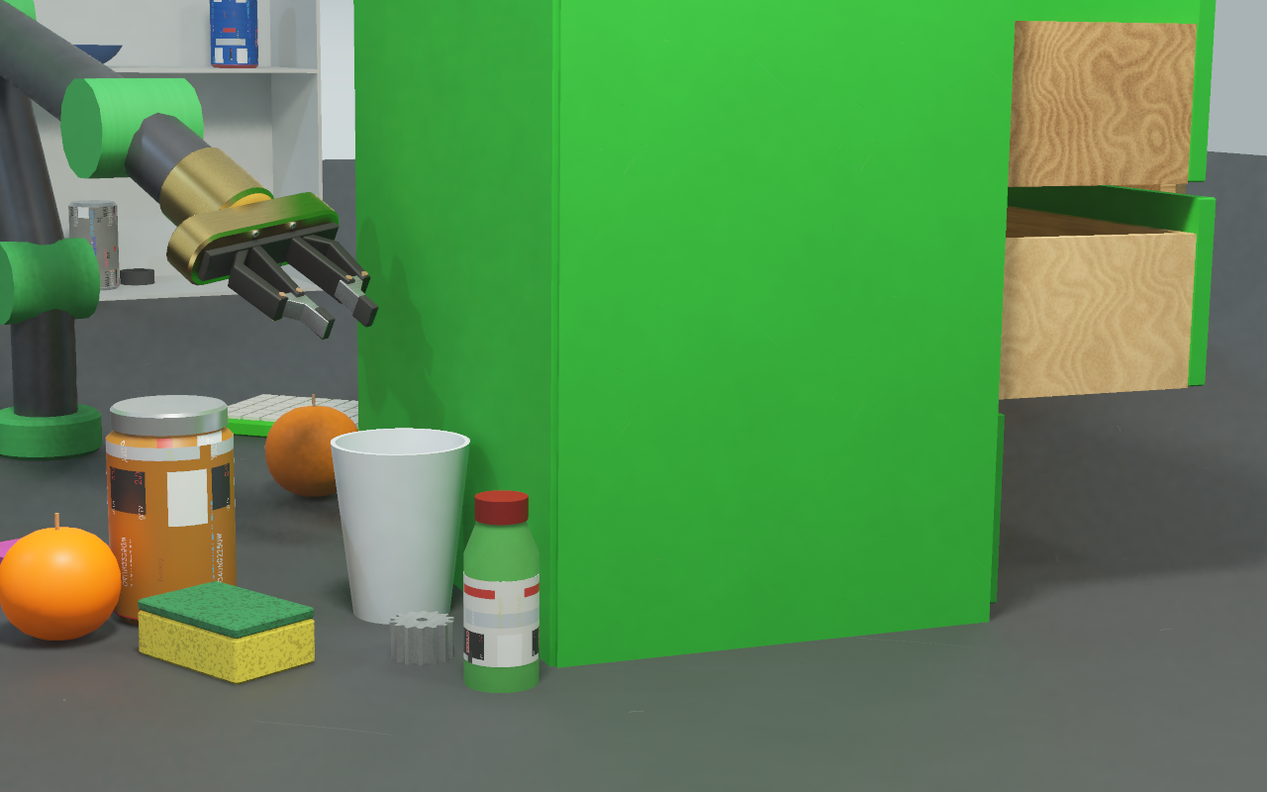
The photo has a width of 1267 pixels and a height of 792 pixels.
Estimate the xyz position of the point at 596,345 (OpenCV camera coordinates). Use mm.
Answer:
(-21, -29, 1169)

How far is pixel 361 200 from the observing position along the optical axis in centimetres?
155.3

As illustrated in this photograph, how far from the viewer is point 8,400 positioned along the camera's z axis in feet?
6.68

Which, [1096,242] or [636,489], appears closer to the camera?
[636,489]

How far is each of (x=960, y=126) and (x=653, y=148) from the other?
19.9 centimetres

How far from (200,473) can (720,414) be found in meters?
0.32

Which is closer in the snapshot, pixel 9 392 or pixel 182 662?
pixel 182 662

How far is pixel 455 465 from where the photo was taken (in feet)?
4.17

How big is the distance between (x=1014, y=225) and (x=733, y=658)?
0.47m

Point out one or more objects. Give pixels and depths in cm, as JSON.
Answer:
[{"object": "bottle", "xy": [501, 596], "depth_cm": 113.7}, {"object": "jar", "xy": [169, 496], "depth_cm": 124.5}]

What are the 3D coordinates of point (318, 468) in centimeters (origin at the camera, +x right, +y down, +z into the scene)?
(-24.5, 5.7, 159.4)

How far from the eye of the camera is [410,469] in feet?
4.10

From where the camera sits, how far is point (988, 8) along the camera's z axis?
1.23m

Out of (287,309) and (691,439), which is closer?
(691,439)

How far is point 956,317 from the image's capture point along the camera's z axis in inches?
49.36

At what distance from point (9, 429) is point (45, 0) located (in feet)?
4.40

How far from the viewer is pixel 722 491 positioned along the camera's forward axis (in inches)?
47.81

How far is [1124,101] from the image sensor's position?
1.29 metres
